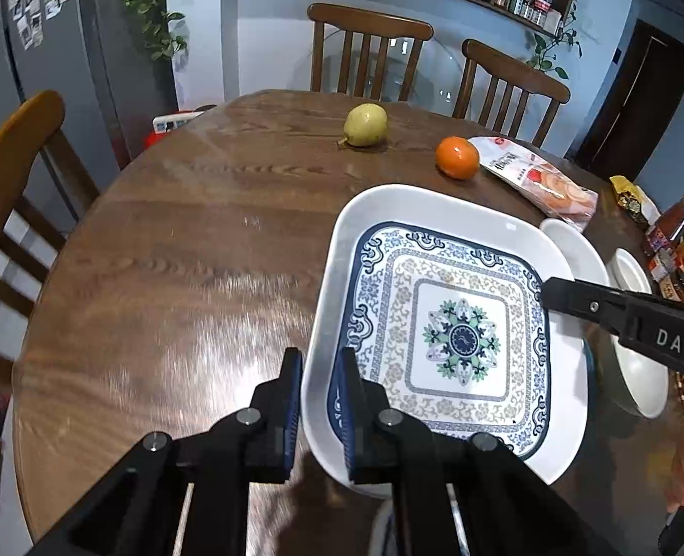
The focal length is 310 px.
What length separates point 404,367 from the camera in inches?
5.14

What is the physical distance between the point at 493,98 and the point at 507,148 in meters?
0.618

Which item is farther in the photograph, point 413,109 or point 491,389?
point 413,109

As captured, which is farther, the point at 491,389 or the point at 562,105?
the point at 562,105

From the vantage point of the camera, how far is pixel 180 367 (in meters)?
0.197

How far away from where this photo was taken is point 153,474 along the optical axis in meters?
0.051

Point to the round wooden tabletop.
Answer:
(173, 279)

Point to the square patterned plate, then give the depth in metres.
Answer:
[466,339], 0.140 metres

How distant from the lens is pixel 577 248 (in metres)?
0.297

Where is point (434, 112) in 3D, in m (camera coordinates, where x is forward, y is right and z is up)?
(1.247, 0.445, 0.774)

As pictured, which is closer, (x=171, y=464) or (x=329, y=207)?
(x=171, y=464)

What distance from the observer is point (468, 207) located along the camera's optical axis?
0.154 meters

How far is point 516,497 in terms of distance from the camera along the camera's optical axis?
4.9 cm

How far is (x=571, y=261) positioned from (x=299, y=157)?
36.8cm

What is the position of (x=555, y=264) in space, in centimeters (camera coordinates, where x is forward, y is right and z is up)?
(15.4, 13.0, 0.9)

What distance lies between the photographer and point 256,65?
1.088 metres

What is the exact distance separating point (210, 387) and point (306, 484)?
9.5 cm

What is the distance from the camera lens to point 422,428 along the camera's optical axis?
73mm

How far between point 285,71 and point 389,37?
0.509 m
